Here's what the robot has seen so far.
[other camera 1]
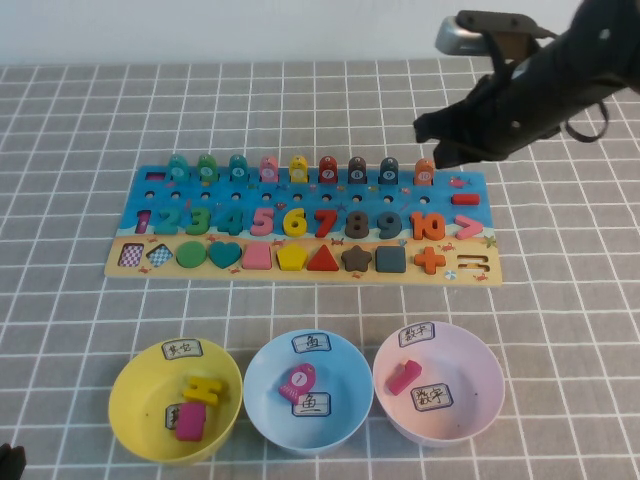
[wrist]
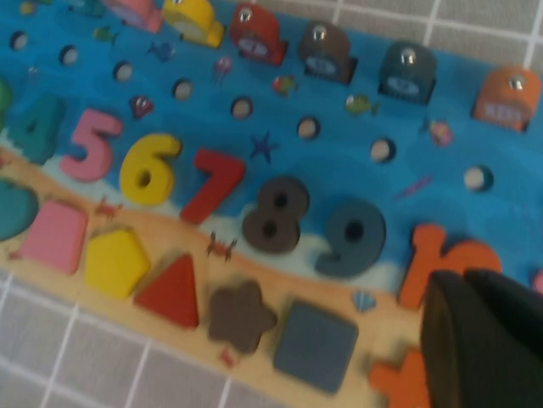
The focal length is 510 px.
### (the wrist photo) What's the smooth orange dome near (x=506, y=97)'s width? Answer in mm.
Close to 23 millimetres.

